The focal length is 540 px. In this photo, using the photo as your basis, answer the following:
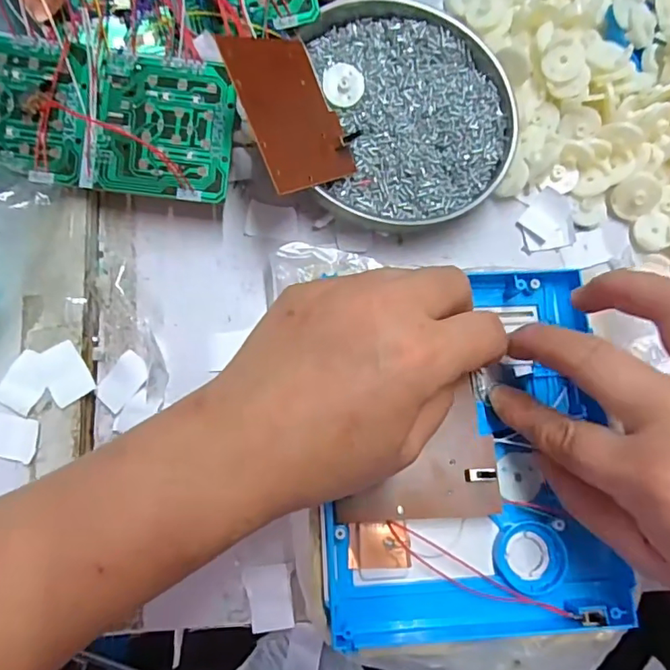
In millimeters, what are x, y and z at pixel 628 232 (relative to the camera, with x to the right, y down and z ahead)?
(172, -60, 314)

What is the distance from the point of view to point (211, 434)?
7.43 inches

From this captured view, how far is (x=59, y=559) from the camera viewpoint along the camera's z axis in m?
0.164

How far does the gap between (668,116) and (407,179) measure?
0.153 m

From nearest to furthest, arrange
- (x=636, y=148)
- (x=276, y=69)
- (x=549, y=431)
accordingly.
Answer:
(x=549, y=431)
(x=276, y=69)
(x=636, y=148)

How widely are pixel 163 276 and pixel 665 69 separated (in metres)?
0.308

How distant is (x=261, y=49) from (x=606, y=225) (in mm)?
217

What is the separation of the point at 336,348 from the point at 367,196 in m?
0.136

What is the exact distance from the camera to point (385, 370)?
7.31 inches

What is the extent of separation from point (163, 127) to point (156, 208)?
0.045 metres

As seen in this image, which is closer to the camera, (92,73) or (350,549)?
(350,549)

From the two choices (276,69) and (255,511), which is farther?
(276,69)

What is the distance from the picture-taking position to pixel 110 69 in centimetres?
27.4

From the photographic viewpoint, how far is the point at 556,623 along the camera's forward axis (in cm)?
23.3

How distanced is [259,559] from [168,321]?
133mm

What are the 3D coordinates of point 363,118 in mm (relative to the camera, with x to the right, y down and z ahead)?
(16, -124, 307)

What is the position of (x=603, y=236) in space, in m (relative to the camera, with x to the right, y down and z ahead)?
(0.157, -0.058, 0.313)

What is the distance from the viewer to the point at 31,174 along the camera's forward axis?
0.272m

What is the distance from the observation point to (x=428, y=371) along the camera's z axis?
0.623 feet

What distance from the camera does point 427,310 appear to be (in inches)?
8.01

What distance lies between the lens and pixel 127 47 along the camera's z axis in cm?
27.6

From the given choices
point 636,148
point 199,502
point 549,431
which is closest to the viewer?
point 199,502
